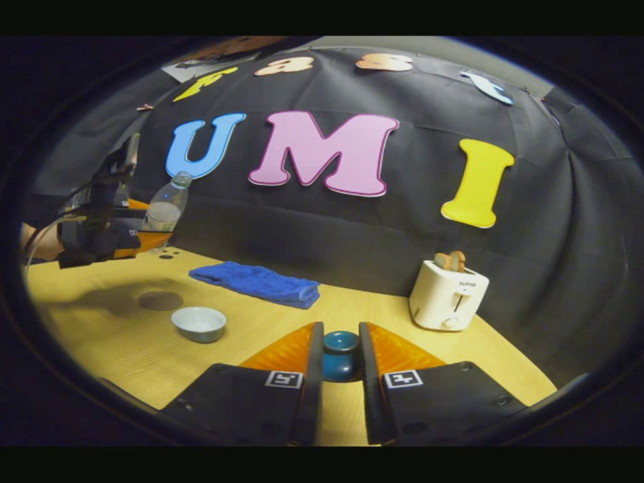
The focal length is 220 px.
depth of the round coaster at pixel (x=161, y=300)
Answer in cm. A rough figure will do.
34 centimetres
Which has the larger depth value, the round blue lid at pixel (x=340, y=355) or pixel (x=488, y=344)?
pixel (x=488, y=344)
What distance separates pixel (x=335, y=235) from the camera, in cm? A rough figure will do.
58 centimetres
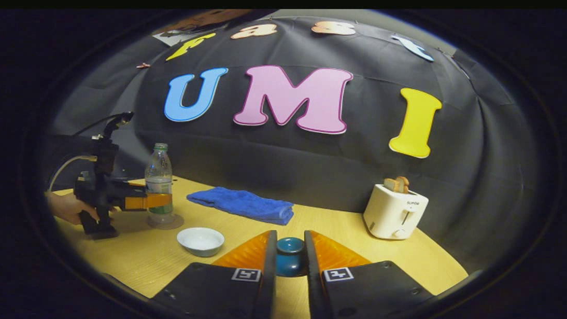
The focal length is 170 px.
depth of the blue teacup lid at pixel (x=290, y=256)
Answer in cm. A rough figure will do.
10 centimetres
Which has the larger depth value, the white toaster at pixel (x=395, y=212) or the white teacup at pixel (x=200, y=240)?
the white toaster
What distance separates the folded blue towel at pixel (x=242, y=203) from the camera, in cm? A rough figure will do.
51 centimetres
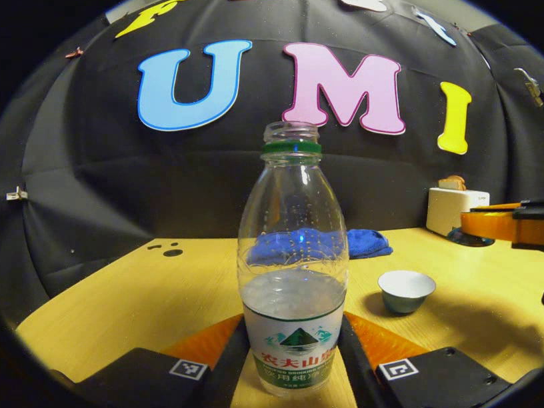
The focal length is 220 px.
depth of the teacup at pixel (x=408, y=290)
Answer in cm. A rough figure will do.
23 centimetres
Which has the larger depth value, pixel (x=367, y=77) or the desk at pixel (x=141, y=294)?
pixel (x=367, y=77)
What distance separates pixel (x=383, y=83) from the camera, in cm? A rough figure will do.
45 centimetres
